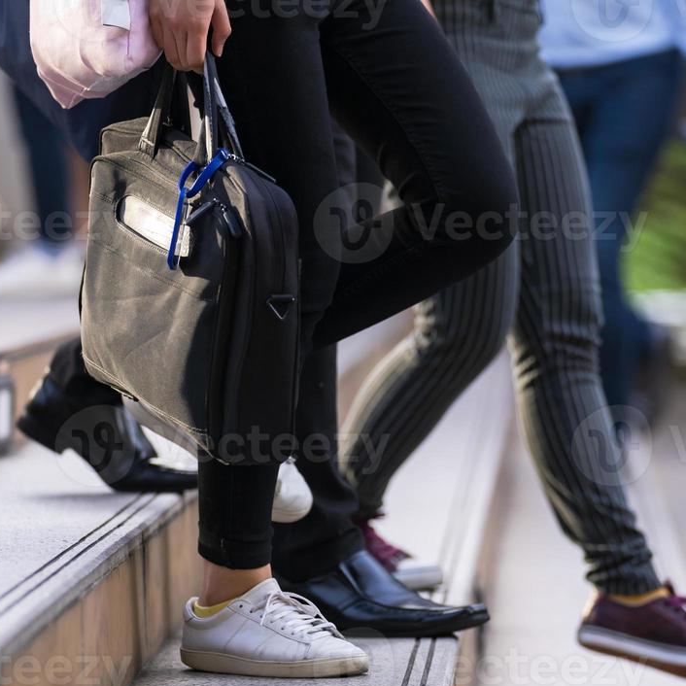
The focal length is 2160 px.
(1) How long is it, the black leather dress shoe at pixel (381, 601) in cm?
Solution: 29 cm
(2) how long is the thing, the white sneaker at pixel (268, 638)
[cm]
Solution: 24 cm
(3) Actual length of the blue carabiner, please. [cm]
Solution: 15 cm
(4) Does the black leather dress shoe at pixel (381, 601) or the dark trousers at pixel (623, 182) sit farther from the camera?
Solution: the dark trousers
